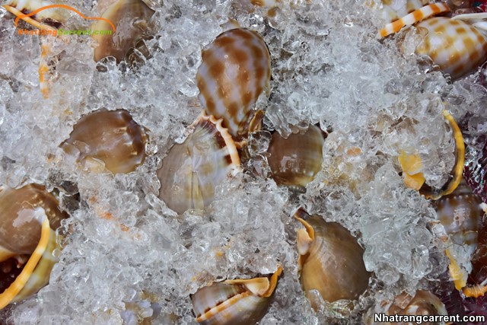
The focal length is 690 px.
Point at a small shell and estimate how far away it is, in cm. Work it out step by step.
Position in the image: (233, 78)
Opposite edges: (230, 133), (241, 28)
Apparent size = √((241 - 230)² + (133 - 28)²) = 106 px
Physical size ≈ 6.5 cm
Distance from the camera = focal length × physical size / apparent size = 690 × 6.5 / 106 = 42.3 cm
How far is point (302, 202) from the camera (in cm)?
42.0
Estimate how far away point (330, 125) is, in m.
0.438
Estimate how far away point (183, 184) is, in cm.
41.3
